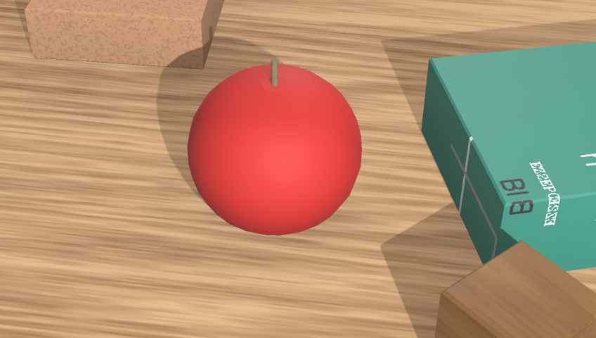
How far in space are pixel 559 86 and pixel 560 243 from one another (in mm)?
68

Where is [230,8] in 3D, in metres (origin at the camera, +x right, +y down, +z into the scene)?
(-0.033, -0.079, 0.522)

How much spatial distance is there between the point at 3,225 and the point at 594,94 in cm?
22.9

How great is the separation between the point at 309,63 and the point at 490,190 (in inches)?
5.64

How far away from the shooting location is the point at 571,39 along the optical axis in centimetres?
50.4

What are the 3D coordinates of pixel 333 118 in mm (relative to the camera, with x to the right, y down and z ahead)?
(12, -17, 370)

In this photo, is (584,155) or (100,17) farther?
(100,17)

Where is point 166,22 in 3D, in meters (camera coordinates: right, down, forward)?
(-0.057, -0.064, 0.466)

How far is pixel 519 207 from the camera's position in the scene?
35.9 centimetres

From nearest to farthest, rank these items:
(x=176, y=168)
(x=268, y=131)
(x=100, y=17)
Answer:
(x=268, y=131), (x=176, y=168), (x=100, y=17)

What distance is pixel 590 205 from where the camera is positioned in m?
0.365

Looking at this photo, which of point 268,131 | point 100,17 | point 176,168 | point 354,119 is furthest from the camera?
point 100,17

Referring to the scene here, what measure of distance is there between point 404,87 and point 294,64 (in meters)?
0.052

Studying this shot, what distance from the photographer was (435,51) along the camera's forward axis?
1.624 feet

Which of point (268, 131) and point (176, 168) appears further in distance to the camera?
point (176, 168)

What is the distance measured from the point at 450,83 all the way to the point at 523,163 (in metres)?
0.052

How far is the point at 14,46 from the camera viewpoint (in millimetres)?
494

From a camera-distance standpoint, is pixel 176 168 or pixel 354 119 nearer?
pixel 354 119

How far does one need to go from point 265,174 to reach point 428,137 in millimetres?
102

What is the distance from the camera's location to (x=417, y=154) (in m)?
0.436

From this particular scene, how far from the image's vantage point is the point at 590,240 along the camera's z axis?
37.6 centimetres

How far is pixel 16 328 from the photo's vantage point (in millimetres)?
362

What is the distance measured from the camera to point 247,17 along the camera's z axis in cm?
51.6
